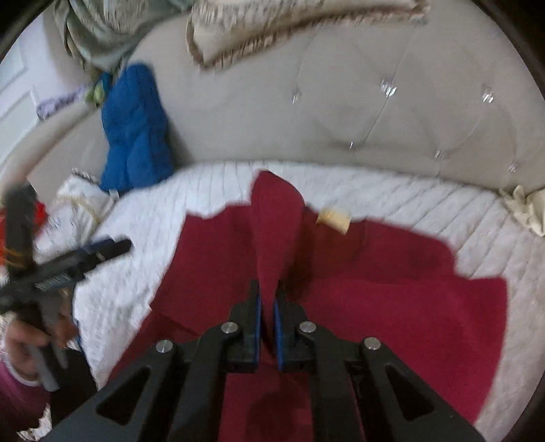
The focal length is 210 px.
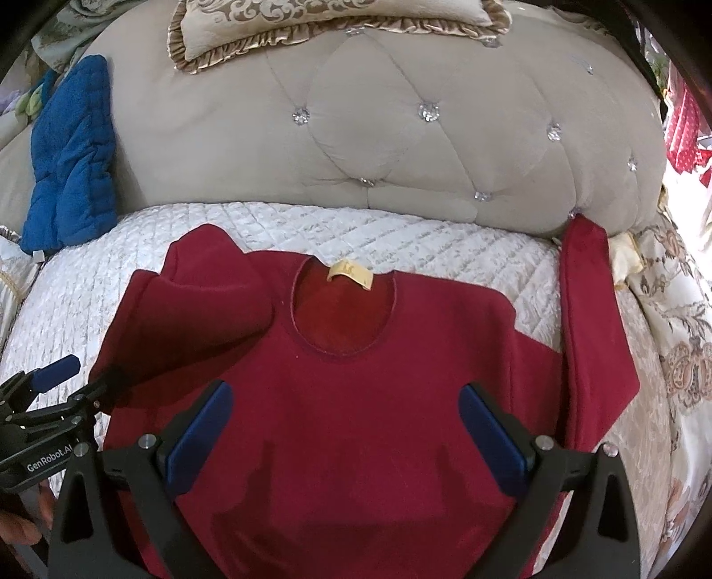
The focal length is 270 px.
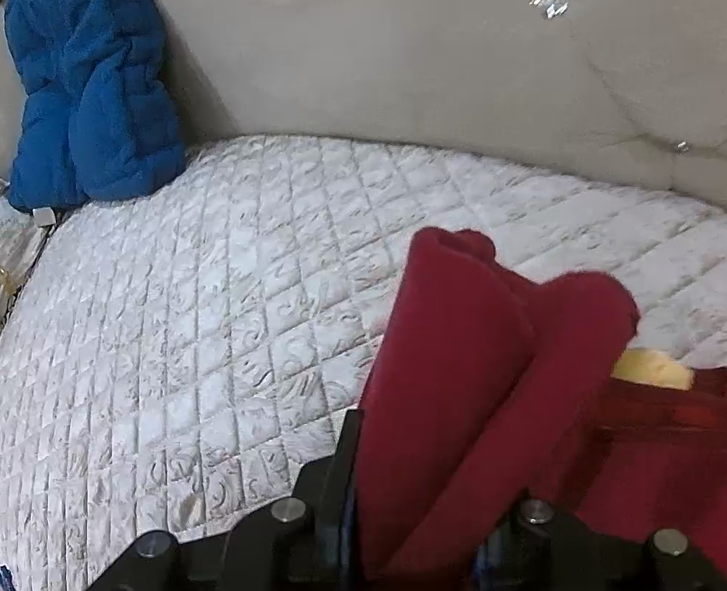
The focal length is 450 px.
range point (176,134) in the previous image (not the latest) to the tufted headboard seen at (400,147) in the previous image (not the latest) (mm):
373
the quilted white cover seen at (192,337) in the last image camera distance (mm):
327
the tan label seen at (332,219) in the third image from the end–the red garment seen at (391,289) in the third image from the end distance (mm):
109
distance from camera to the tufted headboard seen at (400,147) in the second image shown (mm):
280
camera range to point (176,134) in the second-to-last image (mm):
332
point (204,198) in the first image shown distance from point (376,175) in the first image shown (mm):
325
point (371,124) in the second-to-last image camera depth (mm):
271
